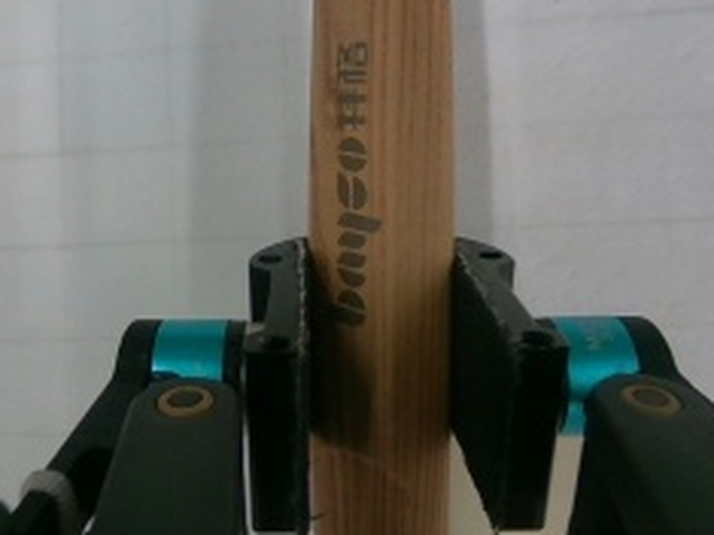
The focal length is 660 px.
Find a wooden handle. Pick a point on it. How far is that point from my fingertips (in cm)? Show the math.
Where the fingertips would meet: pixel (359, 307), depth: about 11.2 cm
Wooden handle: pixel (381, 65), depth: about 8.9 cm
Ahead = object depth - fingertip depth = 8.9 - 11.2 = -2.3 cm
Right of the fingertips: about 0.1 cm
Down from the fingertips: about -3.4 cm
Straight-line distance = sqrt(ahead^2 + right^2 + down^2) = sqrt((-2.3)^2 + 0.1^2 + (-3.4)^2) = 4.1 cm
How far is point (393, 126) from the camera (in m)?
0.089
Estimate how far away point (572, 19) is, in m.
0.125
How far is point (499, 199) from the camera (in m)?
0.126
